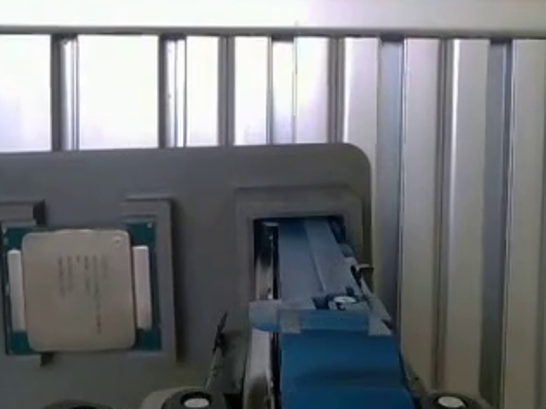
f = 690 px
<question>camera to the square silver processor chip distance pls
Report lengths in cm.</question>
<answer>22.9 cm</answer>
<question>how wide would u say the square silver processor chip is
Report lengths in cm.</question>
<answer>3.6 cm</answer>
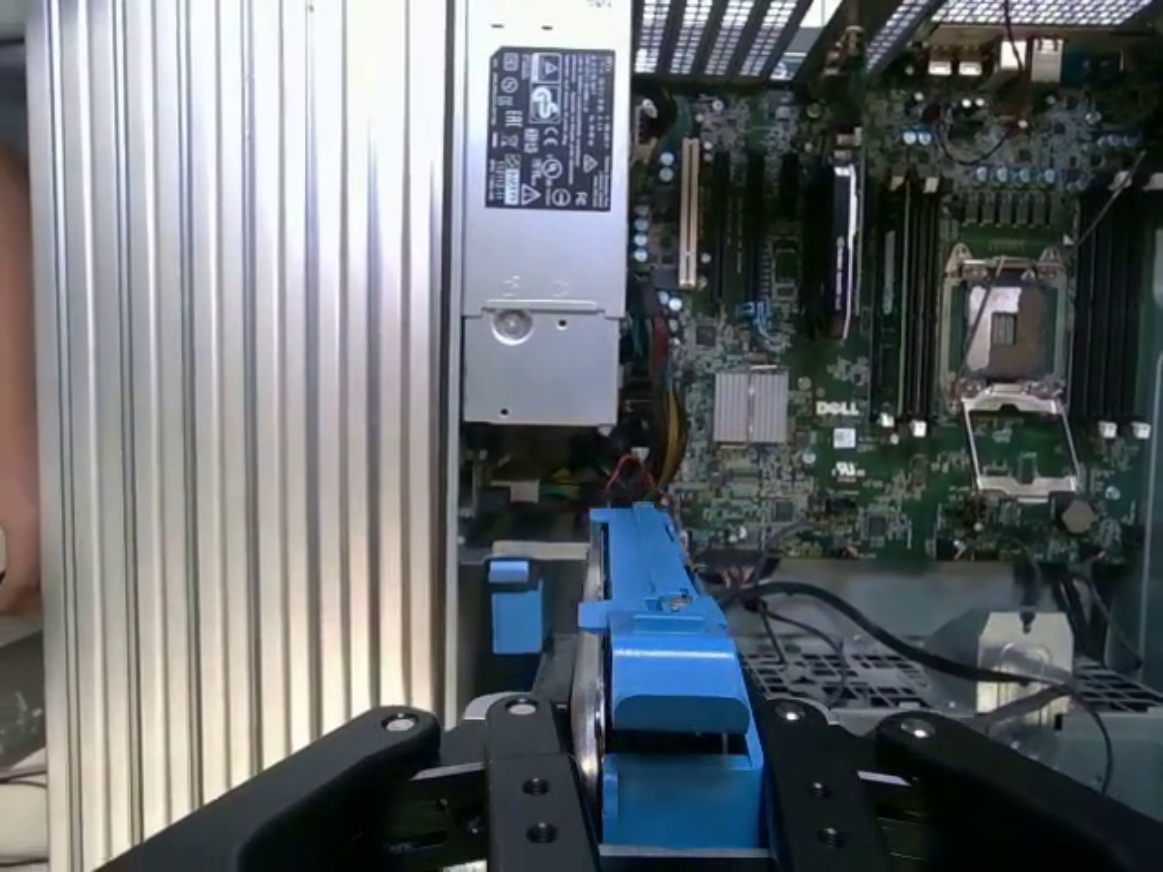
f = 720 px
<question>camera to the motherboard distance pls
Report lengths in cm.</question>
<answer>43.8 cm</answer>
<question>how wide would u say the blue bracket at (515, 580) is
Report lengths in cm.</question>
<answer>2.2 cm</answer>
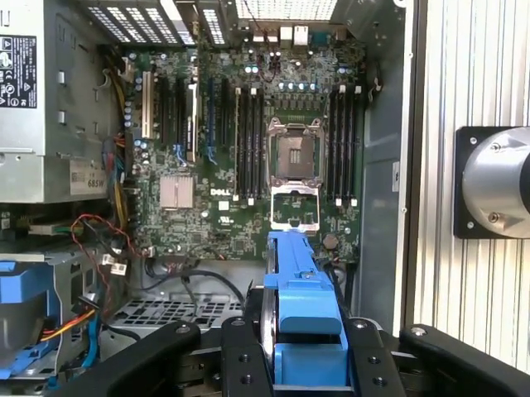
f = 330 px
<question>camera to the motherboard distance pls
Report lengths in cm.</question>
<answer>44.2 cm</answer>
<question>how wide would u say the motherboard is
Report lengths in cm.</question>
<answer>31.5 cm</answer>
